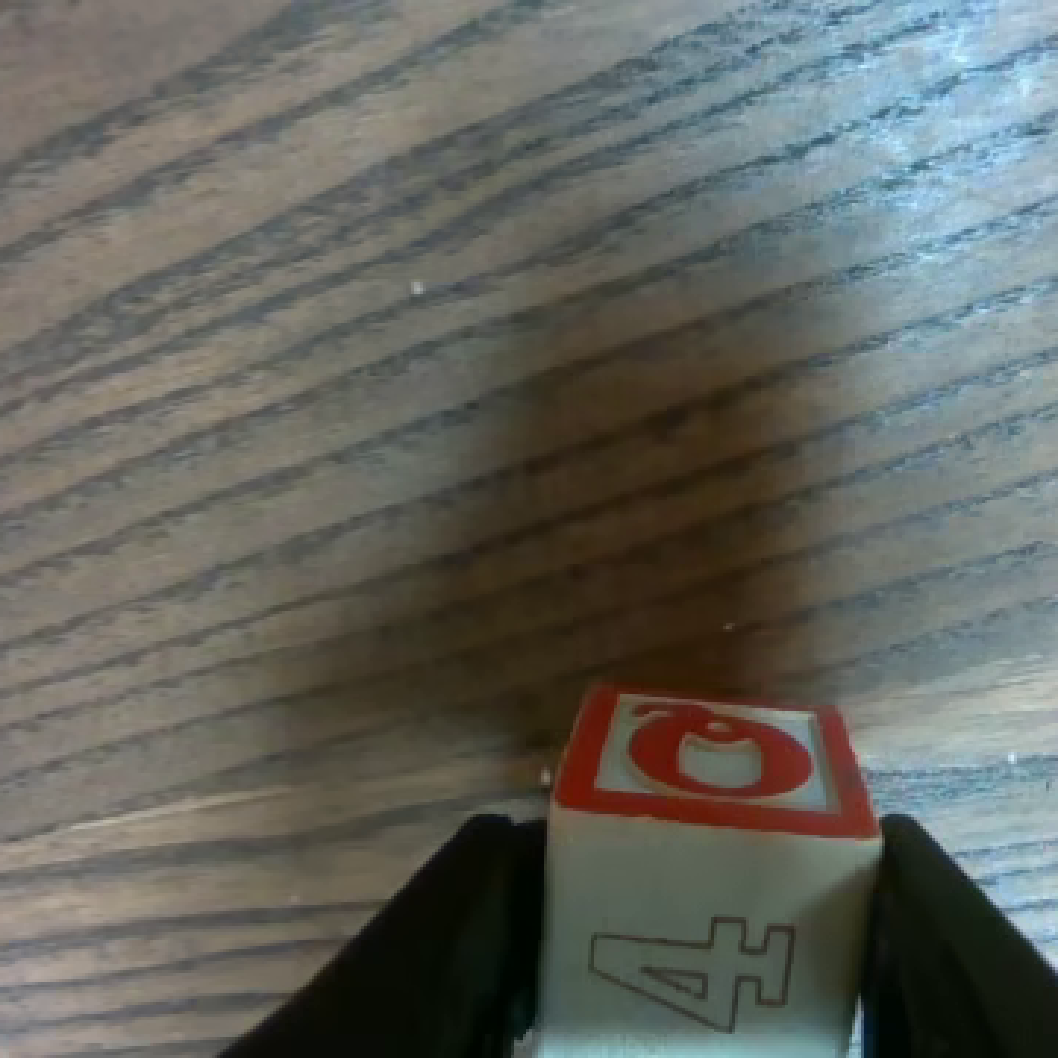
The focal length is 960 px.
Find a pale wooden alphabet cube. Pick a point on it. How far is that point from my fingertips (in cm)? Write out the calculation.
Where the fingertips would meet: pixel (661, 870), depth: about 9.5 cm
Pale wooden alphabet cube: pixel (715, 841), depth: about 8.0 cm
Forward = object depth - fingertip depth = 8.0 - 9.5 = -1.5 cm
Right of the fingertips: about 0.5 cm
Down from the fingertips: about -0.8 cm
Distance = sqrt(forward^2 + right^2 + down^2) = sqrt((-1.5)^2 + 0.5^2 + (-0.8)^2) = 1.8 cm
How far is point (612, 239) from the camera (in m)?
0.102
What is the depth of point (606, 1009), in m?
0.082
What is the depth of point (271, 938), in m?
0.121
